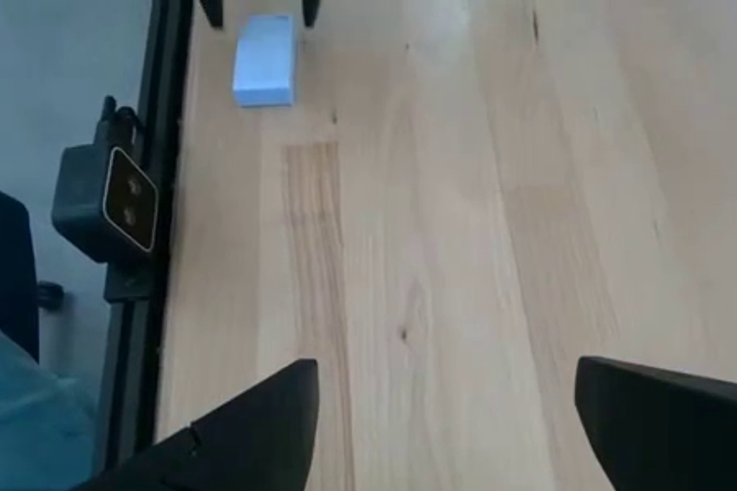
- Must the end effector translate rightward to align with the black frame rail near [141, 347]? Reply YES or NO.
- NO.
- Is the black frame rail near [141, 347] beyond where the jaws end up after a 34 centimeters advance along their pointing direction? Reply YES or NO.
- NO.
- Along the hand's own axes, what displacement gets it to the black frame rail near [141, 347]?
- Left: 14.6 centimeters, then down: 6.7 centimeters, then forward: 15.0 centimeters.
